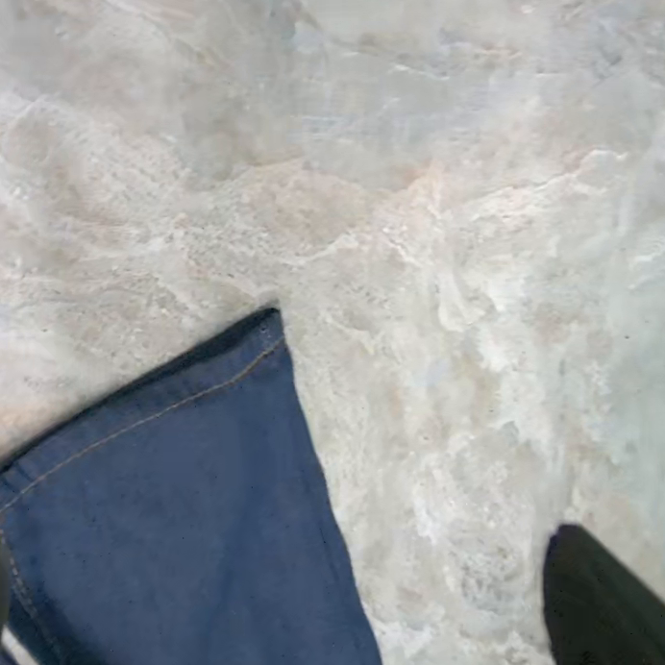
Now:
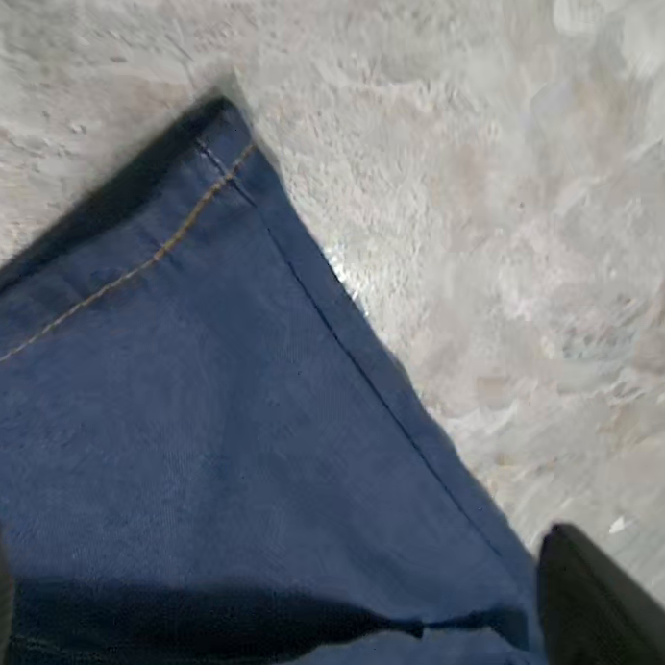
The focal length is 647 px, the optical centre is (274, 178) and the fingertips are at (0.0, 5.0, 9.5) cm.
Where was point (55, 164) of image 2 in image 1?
[189, 321]
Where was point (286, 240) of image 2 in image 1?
[291, 406]
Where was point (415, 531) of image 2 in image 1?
out of view
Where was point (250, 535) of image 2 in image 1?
out of view
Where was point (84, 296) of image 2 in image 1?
[190, 394]
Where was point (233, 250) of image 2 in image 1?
[267, 393]
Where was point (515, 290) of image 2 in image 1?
[424, 510]
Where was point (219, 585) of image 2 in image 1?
out of view
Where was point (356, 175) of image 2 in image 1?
[331, 380]
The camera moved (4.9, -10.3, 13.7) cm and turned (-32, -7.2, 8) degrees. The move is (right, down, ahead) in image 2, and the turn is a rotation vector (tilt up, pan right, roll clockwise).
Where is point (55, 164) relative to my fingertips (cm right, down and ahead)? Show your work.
Same point in image 1: (189, 321)
Lens distortion: small
Corrected for the turn = (189, 321) rotated by (32, 7.2, -8) degrees = (266, -45)
Disparity in x = 266 - 55 = 211 px
Pixels from centre = 266 - 274 = -8 px
Depth = (focal length * move right - pixels from centre * move ahead) / disparity = (647 * 4.9 - (-8) * 13.7) / 211 = (3170.3 - (-109.6)) / 211 = 3279.9 / 211 = 15.5 cm
Right of the camera = (x - centre x) * depth / focal length = (55 - 274) * 15.5 / 647 = -5.2 cm
Down from the camera = (y - centre y) * depth / focal length = (164 - 178) * 15.5 / 647 = -0.3 cm
From the fingertips = (right, down, depth) - fingertips = (-5.2, -0.3, 15.5) - (0.0, 5.0, 9.5) = (-5.2, -5.3, 6.0) cm
Between the fingers? no
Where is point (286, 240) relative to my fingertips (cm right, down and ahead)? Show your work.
Same point in image 1: (291, 406)
Lens distortion: small, but non-square pixels can throw off triangulation
Estimated depth ~ 19.7 cm
Right of the camera = (x - centre x) * depth / focal length = (286 - 274) * 19.7 / 647 = 0.4 cm
Down from the camera = (y - centre y) * depth / focal length = (240 - 178) * 19.7 / 647 = 1.9 cm
From the fingertips = (right, down, depth) - fingertips = (0.4, 1.9, 19.7) - (0.0, 5.0, 9.5) = (0.4, -3.1, 10.2) cm
Between the fingers? no
